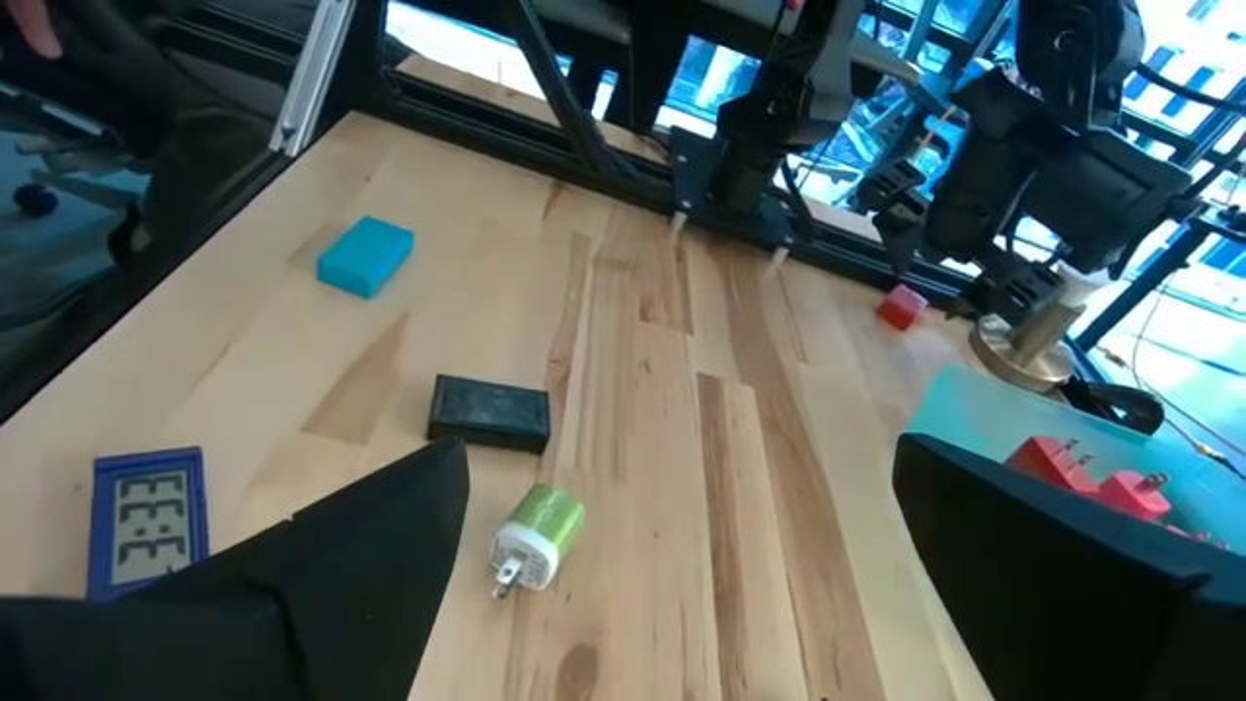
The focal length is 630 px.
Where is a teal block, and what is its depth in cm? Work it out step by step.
Location: (361, 261)
Opposite edges: (342, 236), (391, 278)
Span in pixels = √((391 - 342)² + (278 - 236)²) = 65 px
Actual span ≈ 4.2 cm
Depth = focal length × actual span / span in pixels = 630 × 4.2 / 65 = 40.7 cm
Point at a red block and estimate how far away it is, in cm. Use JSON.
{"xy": [902, 308], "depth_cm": 60.4}
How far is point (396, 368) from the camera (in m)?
0.35
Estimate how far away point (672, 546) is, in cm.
32.7
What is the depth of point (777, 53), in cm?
54.4
